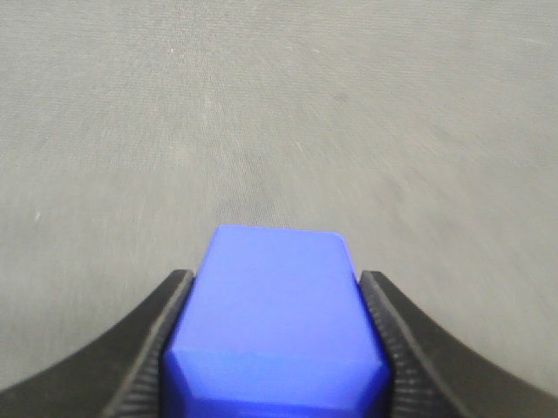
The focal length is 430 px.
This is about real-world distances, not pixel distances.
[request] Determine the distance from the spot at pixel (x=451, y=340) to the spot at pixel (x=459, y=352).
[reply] 0.5 cm
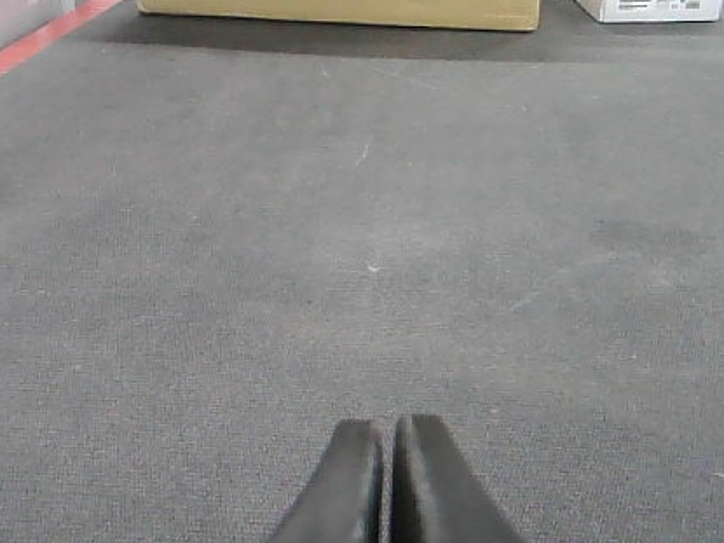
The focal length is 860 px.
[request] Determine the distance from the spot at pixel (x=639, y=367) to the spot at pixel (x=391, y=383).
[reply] 11.6 cm
